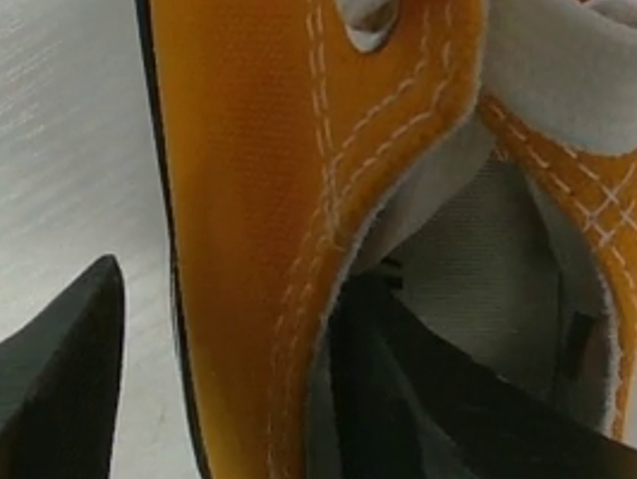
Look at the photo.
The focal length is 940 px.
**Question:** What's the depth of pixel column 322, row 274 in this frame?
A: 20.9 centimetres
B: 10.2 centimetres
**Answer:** B

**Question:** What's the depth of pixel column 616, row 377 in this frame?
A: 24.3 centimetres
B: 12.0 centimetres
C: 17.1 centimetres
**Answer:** B

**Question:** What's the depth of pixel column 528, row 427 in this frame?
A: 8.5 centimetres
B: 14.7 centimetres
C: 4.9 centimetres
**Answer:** A

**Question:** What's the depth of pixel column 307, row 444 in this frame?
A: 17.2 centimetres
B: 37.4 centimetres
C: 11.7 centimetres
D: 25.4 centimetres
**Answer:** C

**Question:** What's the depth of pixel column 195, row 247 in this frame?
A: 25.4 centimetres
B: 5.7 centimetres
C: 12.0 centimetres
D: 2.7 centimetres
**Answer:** C

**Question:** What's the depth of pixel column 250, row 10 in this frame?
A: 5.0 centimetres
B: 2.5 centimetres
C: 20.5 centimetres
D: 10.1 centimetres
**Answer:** D

